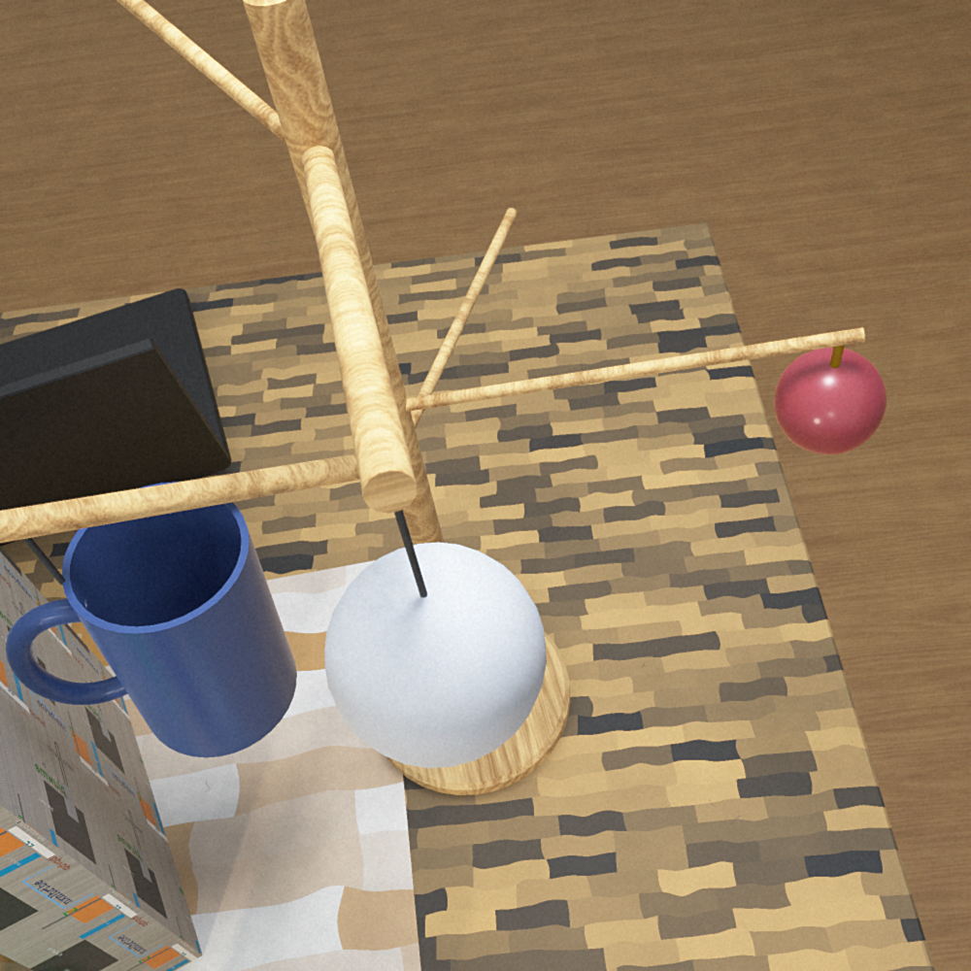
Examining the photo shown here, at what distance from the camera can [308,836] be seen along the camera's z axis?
60.7cm

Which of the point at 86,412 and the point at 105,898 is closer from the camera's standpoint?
the point at 105,898

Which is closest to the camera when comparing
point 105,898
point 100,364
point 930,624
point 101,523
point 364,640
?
point 364,640

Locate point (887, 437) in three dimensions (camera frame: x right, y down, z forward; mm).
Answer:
(603, -72, 1532)

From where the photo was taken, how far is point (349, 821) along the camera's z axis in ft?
1.999

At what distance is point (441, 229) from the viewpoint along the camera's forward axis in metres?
1.956

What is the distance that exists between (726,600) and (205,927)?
37.6 centimetres

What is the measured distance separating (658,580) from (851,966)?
25.5 centimetres

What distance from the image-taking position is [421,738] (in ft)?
0.785

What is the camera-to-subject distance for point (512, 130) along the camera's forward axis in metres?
2.129

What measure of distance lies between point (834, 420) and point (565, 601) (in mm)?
324

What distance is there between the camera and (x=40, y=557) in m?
0.381

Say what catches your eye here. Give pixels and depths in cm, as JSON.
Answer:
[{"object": "ball", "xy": [435, 655], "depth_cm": 23.4}]

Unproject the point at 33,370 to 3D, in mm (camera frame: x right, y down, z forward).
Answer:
(-386, -98, 871)

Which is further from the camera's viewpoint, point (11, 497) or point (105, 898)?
point (11, 497)

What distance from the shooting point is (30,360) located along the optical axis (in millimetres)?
879

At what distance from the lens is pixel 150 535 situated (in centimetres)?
44.3

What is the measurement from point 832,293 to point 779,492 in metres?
1.129
